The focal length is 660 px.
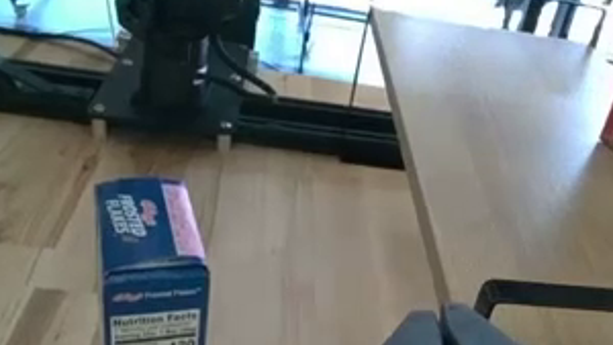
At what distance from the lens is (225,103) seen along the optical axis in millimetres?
633

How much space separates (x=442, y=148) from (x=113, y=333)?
0.611ft

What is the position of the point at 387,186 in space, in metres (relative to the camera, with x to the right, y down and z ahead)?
(0.075, 0.013, 0.603)

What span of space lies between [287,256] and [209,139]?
0.552 feet

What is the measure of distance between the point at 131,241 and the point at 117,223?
1.4 cm

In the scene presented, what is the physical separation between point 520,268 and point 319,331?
0.628 ft

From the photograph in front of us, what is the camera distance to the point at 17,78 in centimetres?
61.1

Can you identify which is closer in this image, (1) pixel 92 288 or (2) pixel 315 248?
(1) pixel 92 288

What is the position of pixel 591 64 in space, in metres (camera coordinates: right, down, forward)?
(0.232, -0.088, 0.523)

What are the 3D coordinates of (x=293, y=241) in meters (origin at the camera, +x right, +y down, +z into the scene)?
(-0.009, 0.053, 0.509)

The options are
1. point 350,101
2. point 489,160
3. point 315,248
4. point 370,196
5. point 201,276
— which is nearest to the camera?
point 201,276

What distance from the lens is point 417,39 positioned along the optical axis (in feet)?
1.662

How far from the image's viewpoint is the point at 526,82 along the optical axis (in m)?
0.461

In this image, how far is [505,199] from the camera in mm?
316

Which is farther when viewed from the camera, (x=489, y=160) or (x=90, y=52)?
(x=90, y=52)

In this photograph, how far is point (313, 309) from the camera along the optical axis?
44.7cm

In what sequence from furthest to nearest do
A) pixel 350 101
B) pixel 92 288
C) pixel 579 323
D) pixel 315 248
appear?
pixel 350 101 → pixel 315 248 → pixel 92 288 → pixel 579 323

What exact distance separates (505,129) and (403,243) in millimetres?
170

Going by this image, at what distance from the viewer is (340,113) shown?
0.669 metres

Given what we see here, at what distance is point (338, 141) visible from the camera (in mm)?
633

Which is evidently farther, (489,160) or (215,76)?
(215,76)

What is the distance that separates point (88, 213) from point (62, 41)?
316 millimetres

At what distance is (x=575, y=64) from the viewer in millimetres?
516
